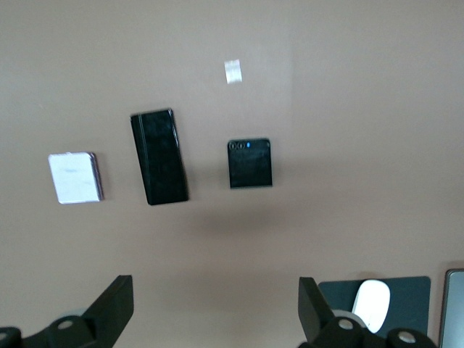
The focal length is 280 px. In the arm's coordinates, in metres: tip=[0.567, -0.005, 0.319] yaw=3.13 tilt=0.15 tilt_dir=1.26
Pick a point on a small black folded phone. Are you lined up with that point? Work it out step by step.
Small black folded phone: pixel (249, 162)
Where the gripper would land: (236, 171)
Gap right in the image ~ 0.024 m
Gap up in the image ~ 0.016 m
Image right, in the arm's axes = (cos(yaw), sin(yaw)) = (cos(3.13), sin(3.13)) = (-1.000, 0.012)
Image up, in the arm's axes = (-sin(yaw), cos(yaw)) = (-0.012, -1.000)
Move = gap right * image right + gap up * image up = 0.024 * (-1.000, 0.012) + 0.016 * (-0.012, -1.000) = (-0.024, -0.016) m
Target = tip + move = (0.567, -0.005) + (-0.024, -0.016) = (0.543, -0.021) m
Distance to move = sqrt((-0.024)**2 + (-0.016)**2) = 0.029 m
Lined up (within 0.02 m)? 0.029 >= 0.02, so no
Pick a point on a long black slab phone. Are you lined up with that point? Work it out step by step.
Long black slab phone: pixel (159, 156)
Where the gripper would land: (236, 171)
Gap right in the image ~ -0.129 m
Gap up in the image ~ 0.028 m
Image right, in the arm's axes = (cos(yaw), sin(yaw)) = (cos(3.13), sin(3.13)) = (-1.000, 0.012)
Image up, in the arm's axes = (-sin(yaw), cos(yaw)) = (-0.012, -1.000)
Move = gap right * image right + gap up * image up = -0.129 * (-1.000, 0.012) + 0.028 * (-0.012, -1.000) = (0.129, -0.030) m
Target = tip + move = (0.567, -0.005) + (0.129, -0.030) = (0.696, -0.035) m
Distance to move = sqrt(0.129**2 + (-0.030)**2) = 0.132 m
Lined up (within 0.02 m)? 0.132 >= 0.02, so no
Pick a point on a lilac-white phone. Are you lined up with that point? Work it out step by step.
Lilac-white phone: pixel (73, 177)
Where the gripper would land: (236, 171)
Gap right in the image ~ -0.279 m
Gap up in the image ~ -0.005 m
Image right, in the arm's axes = (cos(yaw), sin(yaw)) = (cos(3.13), sin(3.13)) = (-1.000, 0.012)
Image up, in the arm's axes = (-sin(yaw), cos(yaw)) = (-0.012, -1.000)
Move = gap right * image right + gap up * image up = -0.279 * (-1.000, 0.012) + (-0.005) * (-0.012, -1.000) = (0.279, 0.002) m
Target = tip + move = (0.567, -0.005) + (0.279, 0.002) = (0.846, -0.003) m
Distance to move = sqrt(0.279**2 + 0.002**2) = 0.279 m
Lined up (within 0.02 m)? 0.279 >= 0.02, so no
